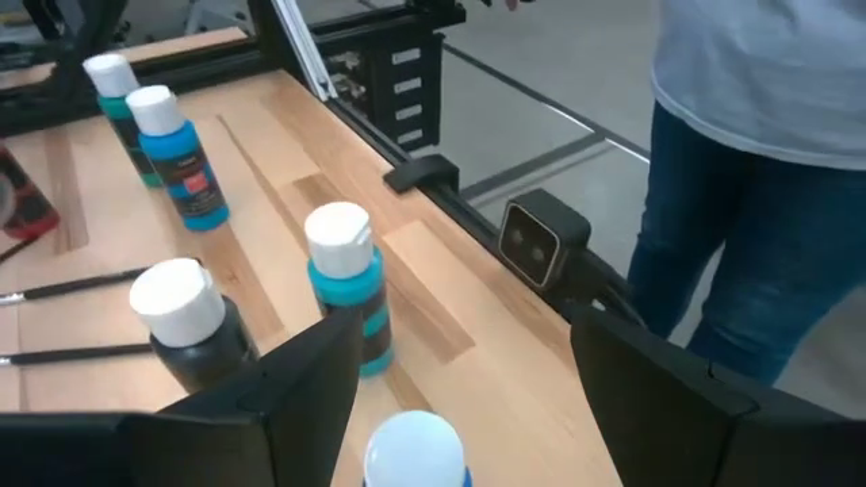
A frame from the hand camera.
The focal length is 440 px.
Query: If the small green bottle at <106, 66> and the white cap at <176, 299> swapped places, would the small green bottle at <106, 66> end up farther from the camera than it is now?
Result: no
Query: If the items were numbered upward starting from the bottom of the picture, which of the small green bottle at <106, 66> or the blue bottle at <172, 149> gets the smaller number?
Result: the blue bottle
Query: Turn the image a quarter turn anticlockwise: which of the white cap at <176, 299> or the small green bottle at <106, 66> is then nearer the right-hand edge?
Result: the white cap
